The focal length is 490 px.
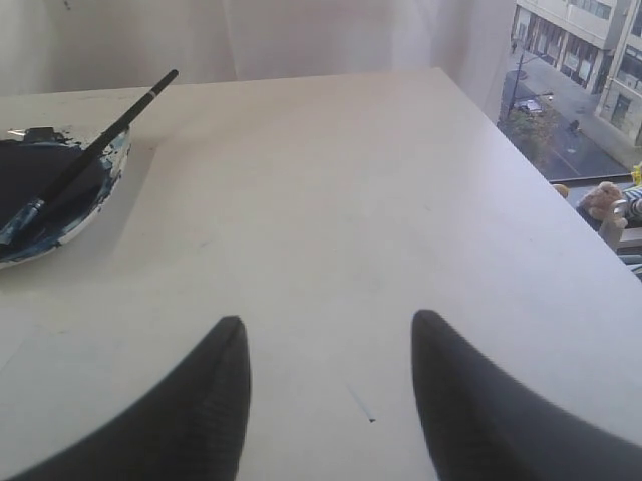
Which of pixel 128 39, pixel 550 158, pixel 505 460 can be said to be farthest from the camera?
pixel 550 158

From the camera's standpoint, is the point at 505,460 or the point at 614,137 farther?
the point at 614,137

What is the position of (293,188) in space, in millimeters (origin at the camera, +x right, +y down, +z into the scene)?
(-25, -28, 469)

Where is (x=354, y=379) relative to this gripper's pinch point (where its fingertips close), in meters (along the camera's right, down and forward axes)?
(0.019, 0.062, 0.174)

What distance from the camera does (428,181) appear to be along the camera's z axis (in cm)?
47.3

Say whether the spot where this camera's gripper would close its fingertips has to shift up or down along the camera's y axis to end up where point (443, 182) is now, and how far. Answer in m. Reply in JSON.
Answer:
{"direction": "up", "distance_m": 0.068}

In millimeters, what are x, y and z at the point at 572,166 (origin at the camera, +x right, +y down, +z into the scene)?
(1046, -215, 2065)

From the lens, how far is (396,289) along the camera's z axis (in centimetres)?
35.4

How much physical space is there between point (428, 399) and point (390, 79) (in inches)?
25.89

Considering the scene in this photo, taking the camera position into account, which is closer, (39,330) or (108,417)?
(108,417)

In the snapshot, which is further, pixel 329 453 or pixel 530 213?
pixel 530 213

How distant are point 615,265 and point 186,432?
0.382m

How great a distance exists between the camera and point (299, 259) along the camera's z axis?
38.4 centimetres

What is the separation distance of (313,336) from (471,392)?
0.247m

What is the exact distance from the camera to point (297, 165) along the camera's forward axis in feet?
1.657

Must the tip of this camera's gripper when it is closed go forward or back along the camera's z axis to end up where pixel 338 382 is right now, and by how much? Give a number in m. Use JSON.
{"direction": "forward", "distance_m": 0.172}

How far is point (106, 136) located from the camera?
50.3cm

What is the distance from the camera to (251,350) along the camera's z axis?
0.103 m

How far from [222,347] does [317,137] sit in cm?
47.2

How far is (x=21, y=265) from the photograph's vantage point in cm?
38.6

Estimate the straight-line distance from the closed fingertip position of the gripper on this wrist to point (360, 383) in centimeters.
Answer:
18.3

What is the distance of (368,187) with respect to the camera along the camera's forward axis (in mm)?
468

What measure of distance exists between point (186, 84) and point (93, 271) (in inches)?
18.36

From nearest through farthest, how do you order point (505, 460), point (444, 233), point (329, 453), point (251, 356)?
point (505, 460)
point (251, 356)
point (329, 453)
point (444, 233)

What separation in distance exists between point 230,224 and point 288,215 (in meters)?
0.051

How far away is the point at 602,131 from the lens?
221.5 cm

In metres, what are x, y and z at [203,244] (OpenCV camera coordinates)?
(-0.095, 0.021, 0.402)
